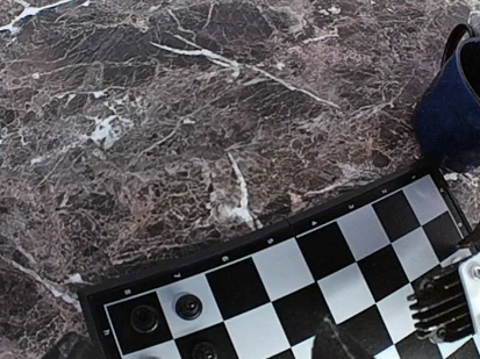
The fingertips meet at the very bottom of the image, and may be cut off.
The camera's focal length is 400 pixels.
remaining end effector advance to the dark blue mug ... 17cm
the dark blue mug side relative to gripper (left/right) ... Right
axial distance tip to the chessboard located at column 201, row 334 ... 9cm
